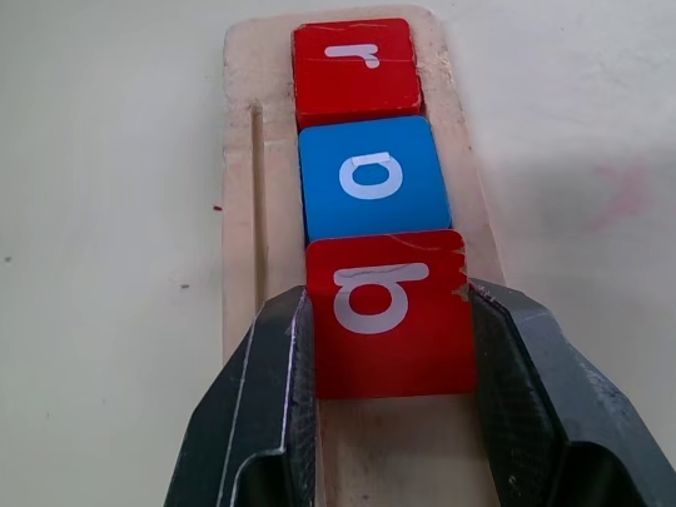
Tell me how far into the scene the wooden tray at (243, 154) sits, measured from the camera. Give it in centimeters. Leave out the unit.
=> 12.1
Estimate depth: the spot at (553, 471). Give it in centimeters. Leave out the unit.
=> 5.9
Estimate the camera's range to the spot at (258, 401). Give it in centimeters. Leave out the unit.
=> 6.4
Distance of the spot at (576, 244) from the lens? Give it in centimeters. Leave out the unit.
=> 11.1
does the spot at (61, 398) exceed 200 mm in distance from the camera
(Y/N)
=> N
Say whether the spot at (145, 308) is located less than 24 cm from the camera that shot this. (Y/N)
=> Y
